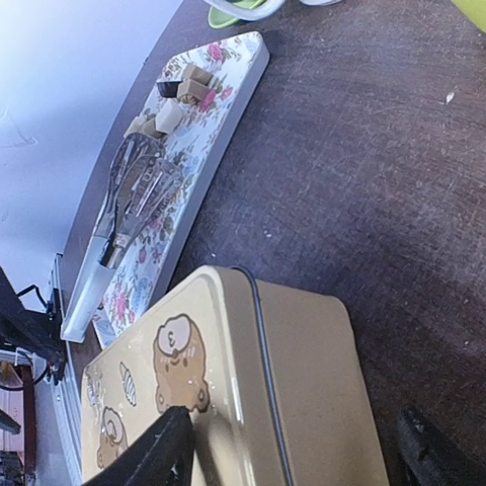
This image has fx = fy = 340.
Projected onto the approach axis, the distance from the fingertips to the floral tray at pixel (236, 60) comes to 0.241m.
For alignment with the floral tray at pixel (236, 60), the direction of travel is left.
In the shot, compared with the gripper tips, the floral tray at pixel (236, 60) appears higher.
